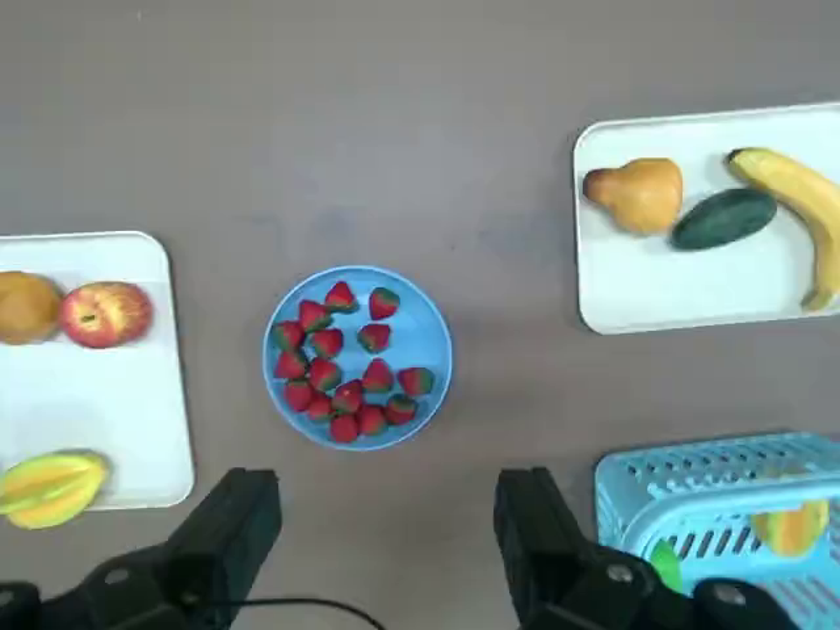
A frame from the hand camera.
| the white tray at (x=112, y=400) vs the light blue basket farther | the white tray |
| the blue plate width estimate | 0.198 m |
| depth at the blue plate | 0.549 m |
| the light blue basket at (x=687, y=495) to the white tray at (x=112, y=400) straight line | 0.579 m |
